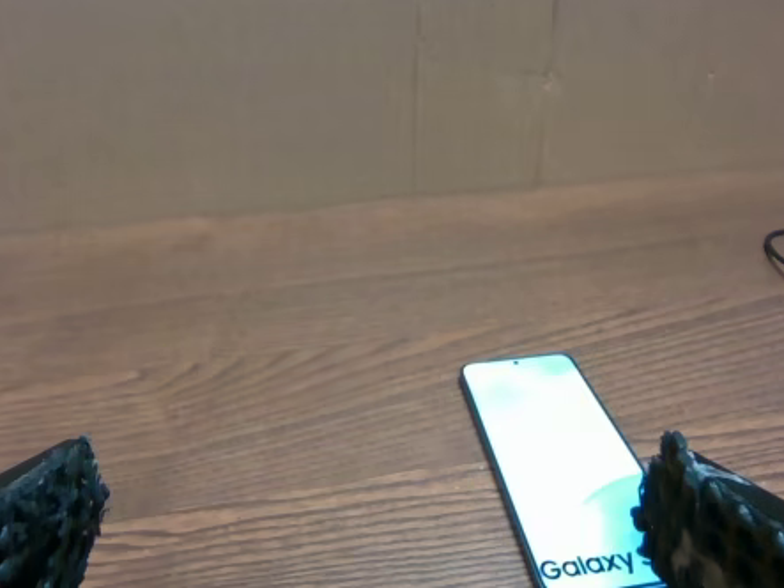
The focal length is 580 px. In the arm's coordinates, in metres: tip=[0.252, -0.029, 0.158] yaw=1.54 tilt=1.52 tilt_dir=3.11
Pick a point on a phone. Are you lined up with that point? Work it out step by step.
Phone: at (565, 463)
Spot straight below the gripper: below the picture
Gap right in the picture ~ 0.095 m
Gap up in the picture ~ 0.148 m
Picture right, in the arm's axes = (cos(yaw), sin(yaw)) = (cos(1.54), sin(1.54)) = (0.031, 1.000)
Picture up, in the arm's axes = (-sin(yaw), cos(yaw)) = (-1.000, 0.031)
Move = gap right * picture right + gap up * picture up = 0.095 * (0.031, 1.000) + 0.148 * (-1.000, 0.031) = (-0.145, 0.100) m
Target = tip + move = (0.252, -0.029) + (-0.145, 0.100) = (0.107, 0.071) m
Length of the move = sqrt((-0.145)**2 + 0.100**2) = 0.176 m
Lined up (within 0.02 m)? 0.176 >= 0.02, so no
